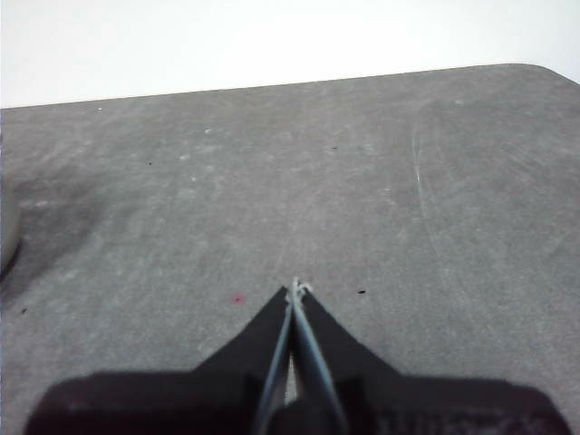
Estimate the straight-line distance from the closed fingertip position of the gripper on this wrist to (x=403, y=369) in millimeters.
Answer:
139

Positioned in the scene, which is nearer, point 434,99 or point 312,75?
point 434,99

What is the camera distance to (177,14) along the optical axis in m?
0.666

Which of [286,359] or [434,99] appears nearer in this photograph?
[286,359]

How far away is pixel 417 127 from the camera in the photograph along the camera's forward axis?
1.738ft

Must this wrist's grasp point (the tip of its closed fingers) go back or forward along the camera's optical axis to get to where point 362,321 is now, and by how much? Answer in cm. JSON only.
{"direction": "forward", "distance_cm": 13.8}

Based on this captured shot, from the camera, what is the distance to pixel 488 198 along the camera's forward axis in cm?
38.1

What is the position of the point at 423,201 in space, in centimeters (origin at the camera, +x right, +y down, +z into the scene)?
(11.9, -1.4, 38.6)

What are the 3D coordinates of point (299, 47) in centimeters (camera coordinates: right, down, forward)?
(0.4, -28.9, 70.0)

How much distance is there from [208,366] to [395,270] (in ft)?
0.810

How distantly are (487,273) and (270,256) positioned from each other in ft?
0.543

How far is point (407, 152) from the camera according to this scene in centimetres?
47.5

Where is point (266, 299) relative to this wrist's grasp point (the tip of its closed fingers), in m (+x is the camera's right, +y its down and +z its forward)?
(-0.022, 0.035, 0.162)

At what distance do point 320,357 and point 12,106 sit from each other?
2.865ft

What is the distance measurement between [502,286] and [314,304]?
228mm

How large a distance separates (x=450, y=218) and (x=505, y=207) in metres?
0.053

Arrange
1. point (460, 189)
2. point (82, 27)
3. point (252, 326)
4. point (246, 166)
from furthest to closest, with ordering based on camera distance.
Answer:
1. point (82, 27)
2. point (246, 166)
3. point (460, 189)
4. point (252, 326)

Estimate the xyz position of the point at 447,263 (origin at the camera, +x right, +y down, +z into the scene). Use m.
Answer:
(0.115, 0.036, 0.313)

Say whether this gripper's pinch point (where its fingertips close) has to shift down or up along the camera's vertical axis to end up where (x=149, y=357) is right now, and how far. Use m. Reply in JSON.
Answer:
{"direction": "down", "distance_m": 0.064}

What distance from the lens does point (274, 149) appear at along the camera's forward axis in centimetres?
51.1

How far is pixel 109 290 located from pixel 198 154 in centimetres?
24.1

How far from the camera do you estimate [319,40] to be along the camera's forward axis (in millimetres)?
696

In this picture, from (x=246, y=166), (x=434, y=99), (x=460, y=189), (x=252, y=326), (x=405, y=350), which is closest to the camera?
(x=252, y=326)

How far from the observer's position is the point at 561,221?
0.344 m

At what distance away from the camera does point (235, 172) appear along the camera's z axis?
0.467 metres

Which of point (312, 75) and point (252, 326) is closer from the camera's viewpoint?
point (252, 326)

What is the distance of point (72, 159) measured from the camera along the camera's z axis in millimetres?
530
